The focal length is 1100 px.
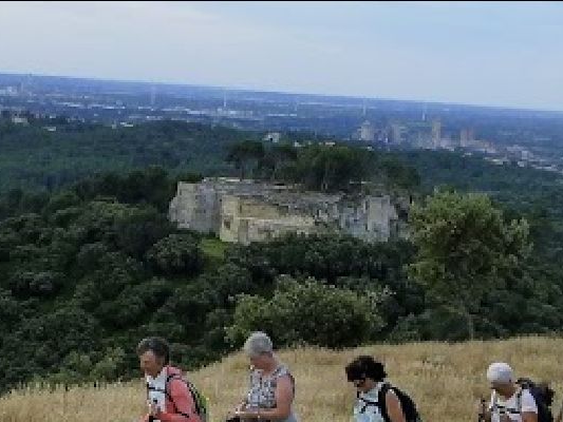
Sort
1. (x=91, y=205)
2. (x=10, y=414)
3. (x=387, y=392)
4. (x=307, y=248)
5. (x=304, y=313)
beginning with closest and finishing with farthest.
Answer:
(x=387, y=392)
(x=10, y=414)
(x=304, y=313)
(x=307, y=248)
(x=91, y=205)

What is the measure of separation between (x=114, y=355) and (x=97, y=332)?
7.47 m

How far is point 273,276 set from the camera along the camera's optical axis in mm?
45499

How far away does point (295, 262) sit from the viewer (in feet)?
155

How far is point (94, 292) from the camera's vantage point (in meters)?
44.4

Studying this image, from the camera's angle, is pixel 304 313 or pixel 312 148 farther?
pixel 312 148

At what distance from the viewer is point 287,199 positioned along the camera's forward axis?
5644 cm

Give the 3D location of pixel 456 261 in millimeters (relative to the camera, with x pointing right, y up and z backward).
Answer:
(4022, -1152, -25391)

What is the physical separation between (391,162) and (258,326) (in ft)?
159

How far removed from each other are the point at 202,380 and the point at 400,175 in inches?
2261

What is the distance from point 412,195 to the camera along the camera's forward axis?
226 feet

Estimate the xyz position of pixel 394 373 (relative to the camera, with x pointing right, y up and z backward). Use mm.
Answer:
(1564, -2264, -15323)

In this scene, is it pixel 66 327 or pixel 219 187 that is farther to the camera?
pixel 219 187

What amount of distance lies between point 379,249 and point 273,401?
150 feet

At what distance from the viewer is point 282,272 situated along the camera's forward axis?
46.5 metres

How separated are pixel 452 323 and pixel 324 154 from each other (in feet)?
85.1

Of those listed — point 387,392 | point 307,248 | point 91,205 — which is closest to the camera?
point 387,392

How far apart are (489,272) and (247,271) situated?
68.1 feet

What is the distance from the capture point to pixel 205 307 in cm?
4135

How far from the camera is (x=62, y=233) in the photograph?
173 ft

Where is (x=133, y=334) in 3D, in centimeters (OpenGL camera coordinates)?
(-538, -450, -3997)

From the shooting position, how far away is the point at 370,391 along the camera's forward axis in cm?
738

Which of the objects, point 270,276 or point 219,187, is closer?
point 270,276
